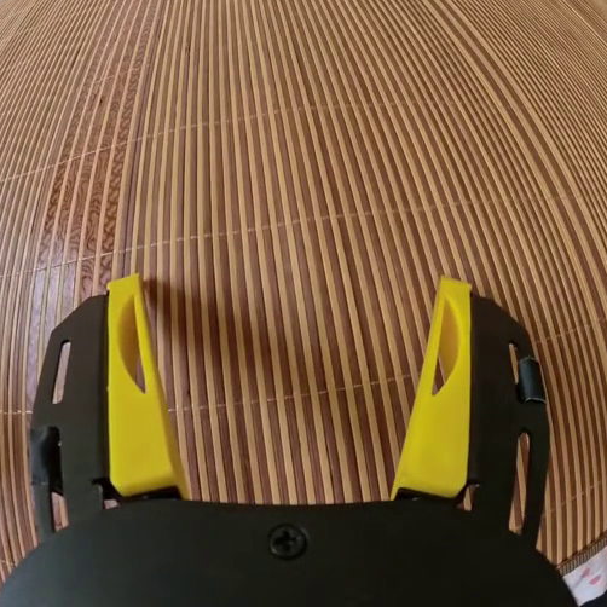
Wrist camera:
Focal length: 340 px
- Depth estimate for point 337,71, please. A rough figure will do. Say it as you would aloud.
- Nineteen centimetres
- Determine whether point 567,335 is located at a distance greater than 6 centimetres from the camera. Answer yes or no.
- Yes
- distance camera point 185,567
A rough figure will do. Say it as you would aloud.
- Four centimetres
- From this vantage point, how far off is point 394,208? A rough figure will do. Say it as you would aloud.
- Seventeen centimetres
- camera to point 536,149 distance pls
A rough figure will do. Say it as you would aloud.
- Eighteen centimetres
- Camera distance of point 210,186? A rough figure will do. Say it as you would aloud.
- Seventeen centimetres
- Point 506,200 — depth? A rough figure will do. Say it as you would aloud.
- Seventeen centimetres
